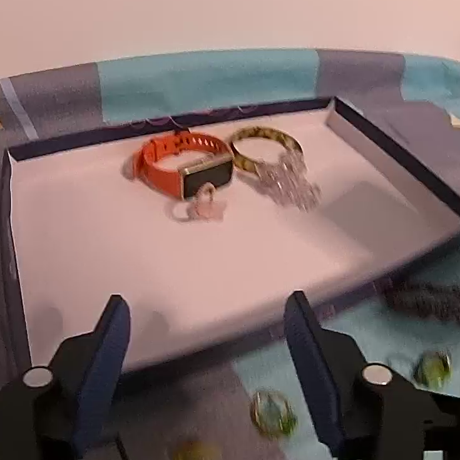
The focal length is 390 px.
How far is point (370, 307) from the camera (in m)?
0.205
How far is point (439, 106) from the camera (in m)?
0.448
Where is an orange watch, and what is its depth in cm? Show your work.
Location: (179, 183)
Edges: (133, 165), (233, 165)
Span in pixels = 233 - 133 = 100 px
Actual span: about 7.0 cm
Distance from the camera = focal length * actual span / span in pixels = 390 * 7.0 / 100 = 27.3 cm
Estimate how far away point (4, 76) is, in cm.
31.0
